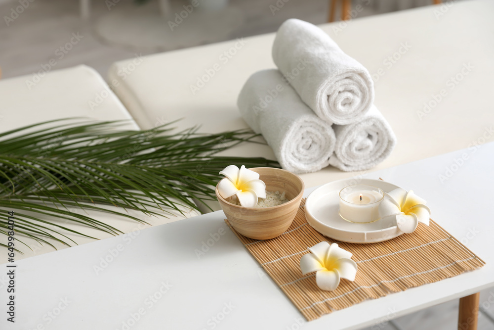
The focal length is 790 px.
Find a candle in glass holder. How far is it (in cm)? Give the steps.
Position in the image: (360, 203)
Opposite edges: (340, 207), (383, 197)
Size in the image = √((383 − 340)² + (207 − 197)²) = 44 px
Actual size ≈ 6.3 cm
Distance from the camera = focal length × actual size / size in the image = 790 × 6.3 / 44 = 113.1 cm
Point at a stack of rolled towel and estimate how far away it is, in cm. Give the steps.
Position in the image: (316, 105)
Opposite edges: (273, 44), (369, 167)
Size in the image = √((369 − 273)² + (167 − 44)²) = 156 px
Actual size ≈ 27.0 cm
Distance from the camera = focal length × actual size / size in the image = 790 × 27.0 / 156 = 136.7 cm
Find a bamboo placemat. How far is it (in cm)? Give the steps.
Position in the image: (369, 258)
Opposite edges: (264, 268), (481, 260)
Size in the image = √((481 − 264)² + (268 − 260)²) = 217 px
Actual size ≈ 28.8 cm
Distance from the camera = focal length × actual size / size in the image = 790 × 28.8 / 217 = 104.8 cm
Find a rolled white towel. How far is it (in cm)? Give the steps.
Position in the image: (322, 72)
Opposite edges: (280, 27), (363, 114)
Size in the image = √((363 − 280)² + (114 − 27)²) = 120 px
Actual size ≈ 20.2 cm
Distance from the camera = focal length × actual size / size in the image = 790 × 20.2 / 120 = 133.0 cm
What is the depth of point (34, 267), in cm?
108.8
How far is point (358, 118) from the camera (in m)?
1.353
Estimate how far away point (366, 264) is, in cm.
105.5
